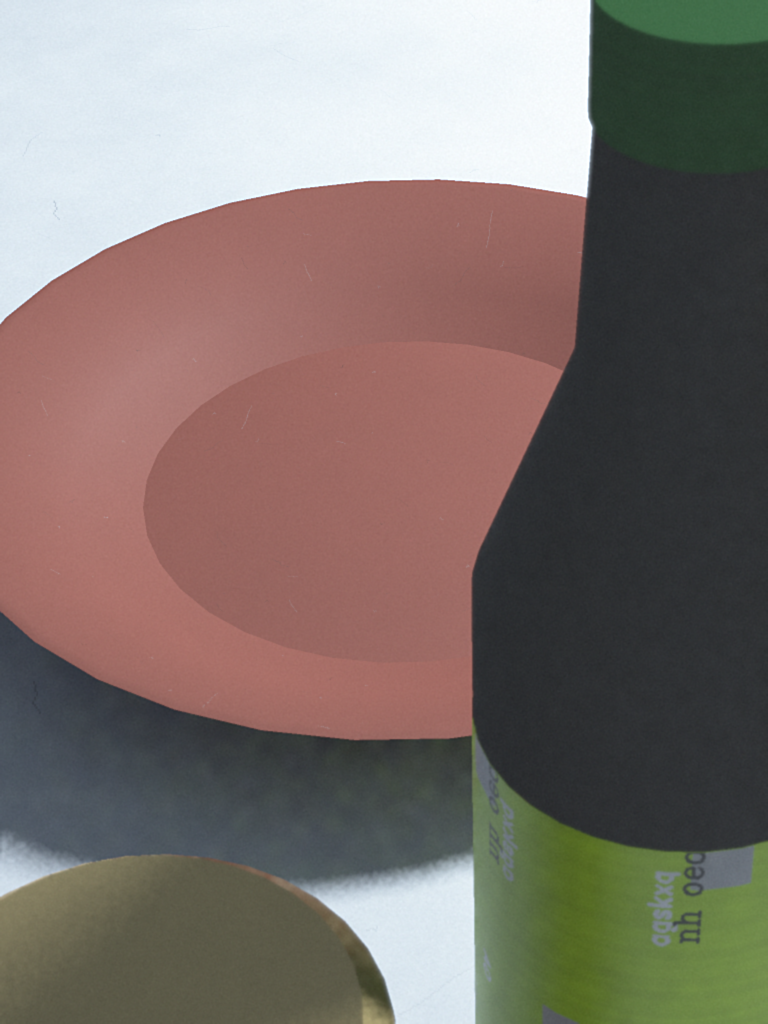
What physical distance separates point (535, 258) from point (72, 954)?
14.13 inches

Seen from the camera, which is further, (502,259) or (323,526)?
(502,259)

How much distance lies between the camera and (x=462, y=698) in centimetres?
51.7

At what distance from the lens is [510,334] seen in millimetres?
638

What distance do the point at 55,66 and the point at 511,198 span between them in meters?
0.189

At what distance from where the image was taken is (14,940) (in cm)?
32.3

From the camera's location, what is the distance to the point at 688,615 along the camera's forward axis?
32.2 cm

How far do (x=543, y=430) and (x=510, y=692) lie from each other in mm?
37

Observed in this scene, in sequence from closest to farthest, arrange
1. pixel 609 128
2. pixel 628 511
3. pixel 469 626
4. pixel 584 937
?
pixel 609 128
pixel 628 511
pixel 584 937
pixel 469 626

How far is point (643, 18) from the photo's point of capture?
287 mm

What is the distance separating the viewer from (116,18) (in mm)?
799

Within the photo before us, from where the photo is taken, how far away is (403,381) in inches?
24.64

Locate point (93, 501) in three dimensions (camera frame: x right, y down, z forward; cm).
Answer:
(-6.9, -0.2, 58.4)

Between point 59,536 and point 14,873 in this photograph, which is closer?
point 14,873

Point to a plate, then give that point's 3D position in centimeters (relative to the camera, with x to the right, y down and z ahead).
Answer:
(284, 447), at (-2.4, -1.6, 60.5)

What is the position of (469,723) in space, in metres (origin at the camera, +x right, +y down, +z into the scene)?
(0.017, 0.043, 0.496)

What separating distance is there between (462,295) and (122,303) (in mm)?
89

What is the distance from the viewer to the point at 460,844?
0.503 m
